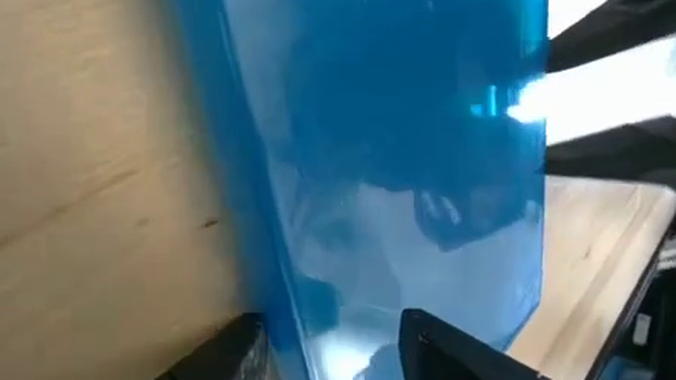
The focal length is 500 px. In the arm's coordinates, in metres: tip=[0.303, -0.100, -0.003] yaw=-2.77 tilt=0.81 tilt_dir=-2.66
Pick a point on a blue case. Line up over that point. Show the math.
Blue case: at (367, 62)
Where the gripper would land: (306, 326)
Gap right in the picture ≈ 0.021 m
Gap up in the picture ≈ 0.057 m
Picture right, in the arm's axes = (cos(yaw), sin(yaw)) = (cos(-2.77), sin(-2.77)) = (-0.932, -0.363)
Picture up, in the arm's axes = (-sin(yaw), cos(yaw)) = (0.363, -0.932)
Move = gap right × picture right + gap up × picture up = 0.021 × (-0.932, -0.363) + 0.057 × (0.363, -0.932) = (0.001, -0.061) m
New position = tip + move = (0.303, -0.100) + (0.001, -0.061) = (0.304, -0.161) m
Length of the move = √(0.001² + (-0.061)²) = 0.061 m
Lined up already (within 0.02 m)? 0.061 ≥ 0.02, so no
